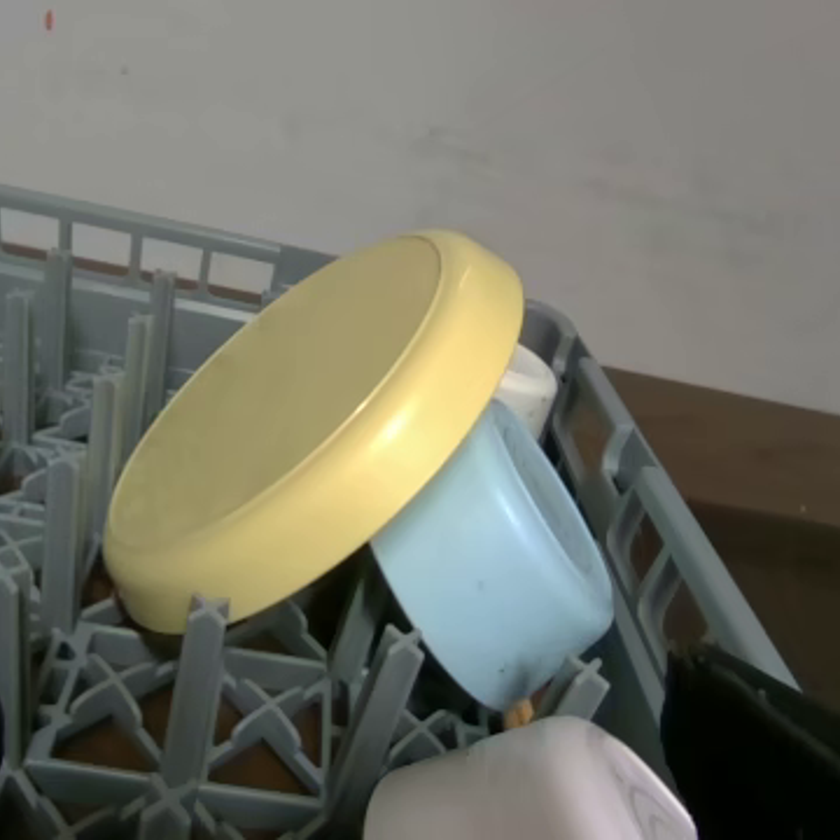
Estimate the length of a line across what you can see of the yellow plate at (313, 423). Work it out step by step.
Real size ≈ 16.3 cm
Edge pixels: (123, 599), (498, 258)
Size in the image = √((498 − 123)² + (599 − 258)²) = 507 px
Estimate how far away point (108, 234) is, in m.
0.431
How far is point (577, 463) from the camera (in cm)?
35.5
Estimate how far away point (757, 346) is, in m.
0.628
